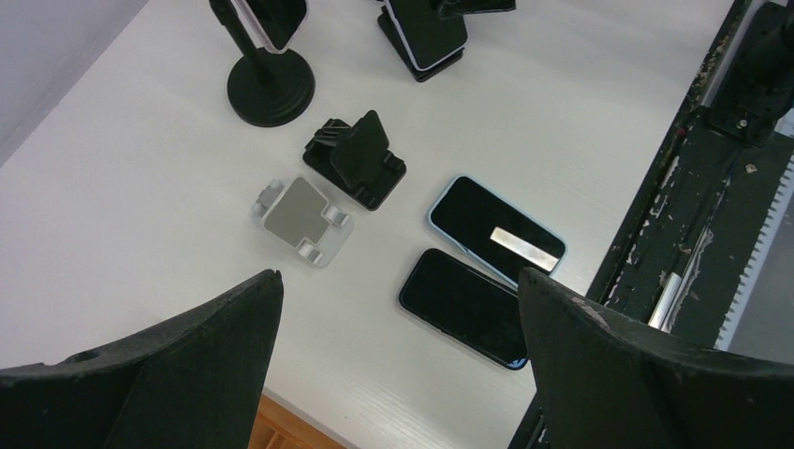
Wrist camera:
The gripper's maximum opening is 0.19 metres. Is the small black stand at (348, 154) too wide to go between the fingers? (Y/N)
N
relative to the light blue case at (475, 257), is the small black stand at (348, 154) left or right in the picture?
left
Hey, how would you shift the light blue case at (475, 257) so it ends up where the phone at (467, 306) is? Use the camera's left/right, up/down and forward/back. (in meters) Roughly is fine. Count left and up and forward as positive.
[+0.01, -0.05, -0.01]
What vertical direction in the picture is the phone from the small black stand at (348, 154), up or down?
down
